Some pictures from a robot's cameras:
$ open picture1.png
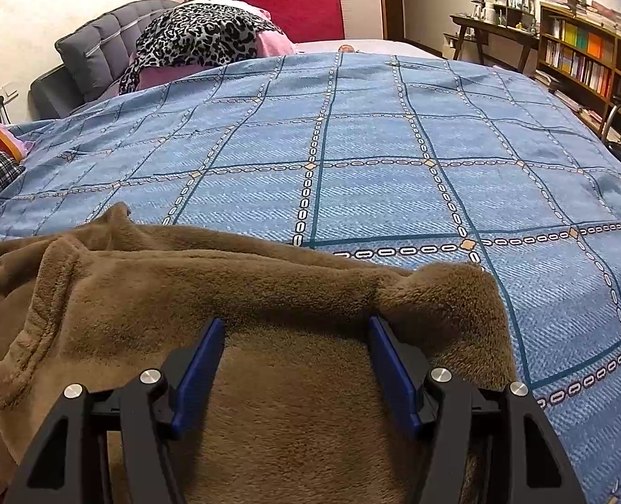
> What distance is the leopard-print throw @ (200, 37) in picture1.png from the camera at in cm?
76.1 centimeters.
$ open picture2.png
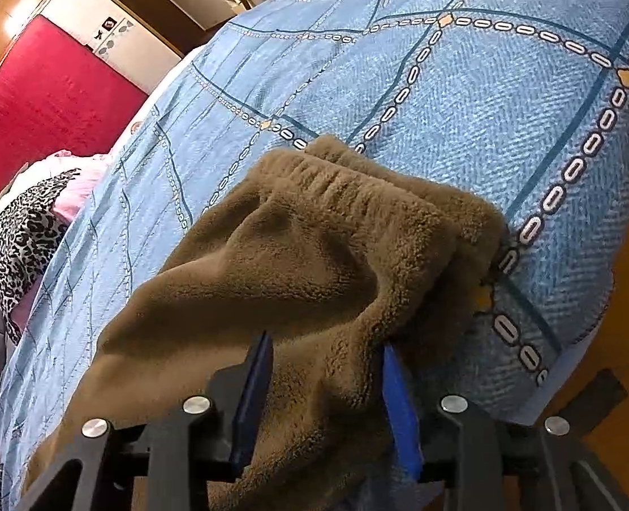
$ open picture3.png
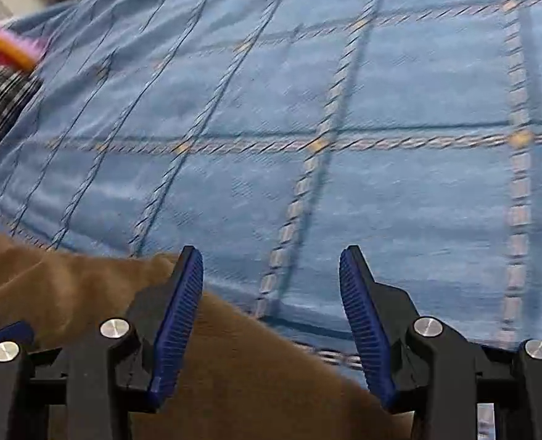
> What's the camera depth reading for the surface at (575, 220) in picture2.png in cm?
10.7 centimeters.
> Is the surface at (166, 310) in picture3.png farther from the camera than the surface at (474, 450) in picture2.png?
Yes.
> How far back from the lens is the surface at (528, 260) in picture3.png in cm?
15.4 centimeters.
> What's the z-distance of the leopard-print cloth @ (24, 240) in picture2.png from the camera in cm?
96.3 centimeters.
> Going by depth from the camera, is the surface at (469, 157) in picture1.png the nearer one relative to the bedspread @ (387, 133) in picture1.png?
Yes.
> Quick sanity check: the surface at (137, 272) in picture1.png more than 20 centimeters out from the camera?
No.
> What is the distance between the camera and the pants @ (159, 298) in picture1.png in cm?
12.4 centimeters.
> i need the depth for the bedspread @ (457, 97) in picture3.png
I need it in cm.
21.3 centimeters.
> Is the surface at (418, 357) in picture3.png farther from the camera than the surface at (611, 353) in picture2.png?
No.
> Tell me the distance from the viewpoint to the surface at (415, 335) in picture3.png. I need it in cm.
7.7 centimeters.
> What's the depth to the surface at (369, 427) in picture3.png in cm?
12.8 centimeters.
